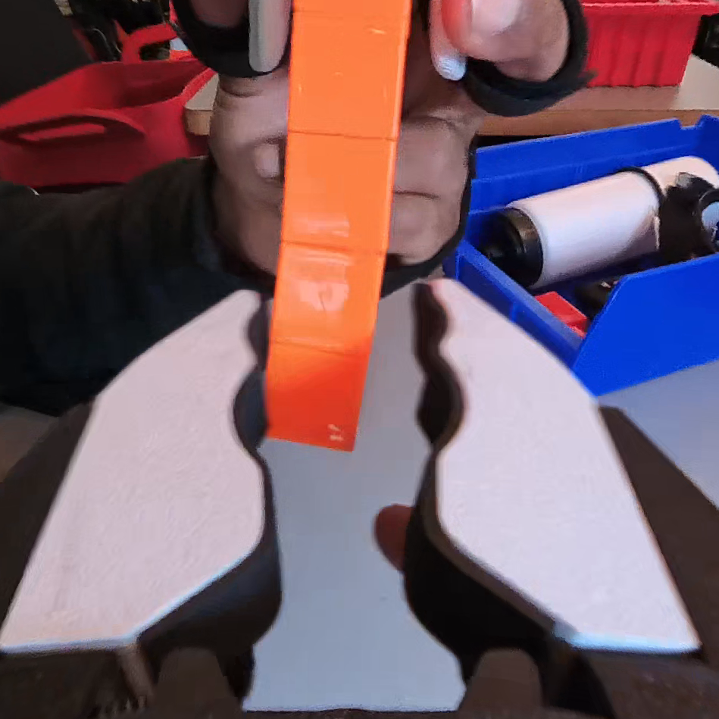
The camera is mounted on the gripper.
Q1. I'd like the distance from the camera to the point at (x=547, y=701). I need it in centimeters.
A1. 6.8 centimeters.

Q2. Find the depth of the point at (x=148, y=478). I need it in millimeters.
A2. 81 millimeters.

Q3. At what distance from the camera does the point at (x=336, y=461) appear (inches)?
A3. 14.3 inches.

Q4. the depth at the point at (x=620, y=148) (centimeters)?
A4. 54.3 centimeters.

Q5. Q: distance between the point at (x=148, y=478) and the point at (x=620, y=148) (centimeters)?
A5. 56.8 centimeters.

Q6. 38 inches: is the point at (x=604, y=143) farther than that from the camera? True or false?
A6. False.

